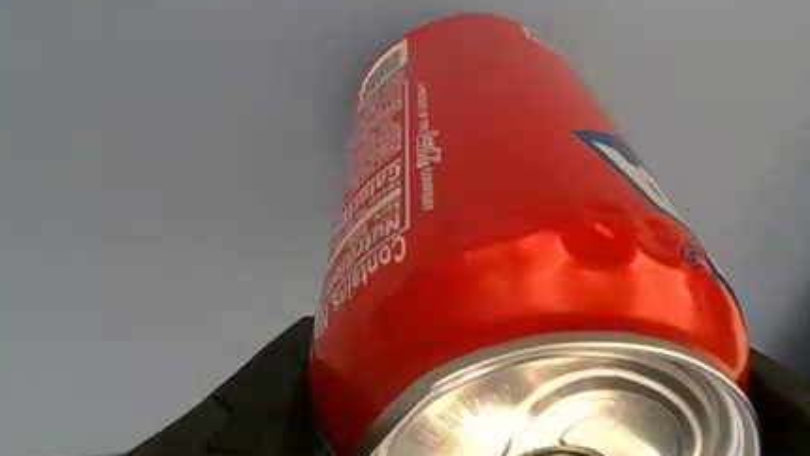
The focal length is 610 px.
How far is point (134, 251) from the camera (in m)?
0.17
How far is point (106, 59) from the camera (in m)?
0.15
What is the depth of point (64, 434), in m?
0.19
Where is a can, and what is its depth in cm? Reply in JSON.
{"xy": [528, 362], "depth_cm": 6.6}
